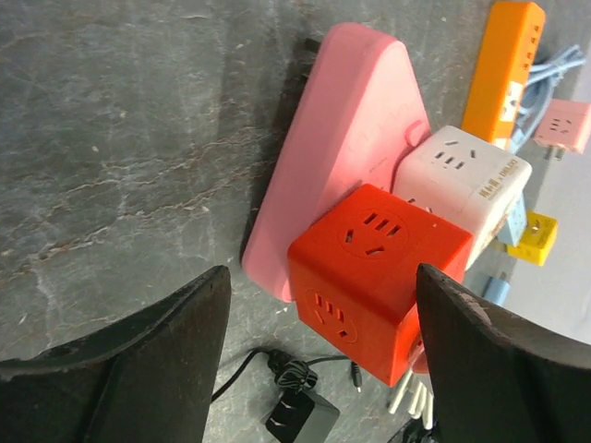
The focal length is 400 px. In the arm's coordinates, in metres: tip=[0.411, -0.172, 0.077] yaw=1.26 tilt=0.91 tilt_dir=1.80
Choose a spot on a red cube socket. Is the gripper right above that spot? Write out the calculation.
Red cube socket: at (356, 256)
Going straight down, the gripper lands at: (217, 219)
Error right in the image ≈ 0.018 m
Error up in the image ≈ -0.001 m
Image right, in the arm's axes = (cos(yaw), sin(yaw)) = (cos(1.26), sin(1.26)) = (0.306, 0.952)
Image up, in the arm's axes = (-sin(yaw), cos(yaw)) = (-0.952, 0.306)
Move = error right · image right + error up · image up = 0.018 · (0.306, 0.952) + (-0.001) · (-0.952, 0.306) = (0.006, 0.017) m
Goal = tip + move = (0.411, -0.172) + (0.006, 0.017) = (0.417, -0.155) m
Distance to move = √(0.006² + 0.017²) = 0.018 m
Lined up (within 0.02 m)? 0.018 < 0.02, so yes
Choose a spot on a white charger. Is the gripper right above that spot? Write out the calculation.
White charger: at (460, 177)
Going straight down, the gripper lands at: (217, 219)
Error right in the image ≈ 0.090 m
Error up in the image ≈ 0.014 m
Image right, in the arm's axes = (cos(yaw), sin(yaw)) = (cos(1.26), sin(1.26)) = (0.306, 0.952)
Image up, in the arm's axes = (-sin(yaw), cos(yaw)) = (-0.952, 0.306)
Move = error right · image right + error up · image up = 0.090 · (0.306, 0.952) + 0.014 · (-0.952, 0.306) = (0.014, 0.090) m
Goal = tip + move = (0.411, -0.172) + (0.014, 0.090) = (0.425, -0.082) m
Distance to move = √(0.014² + 0.090²) = 0.091 m
Lined up (within 0.02 m)? 0.091 ≥ 0.02, so no
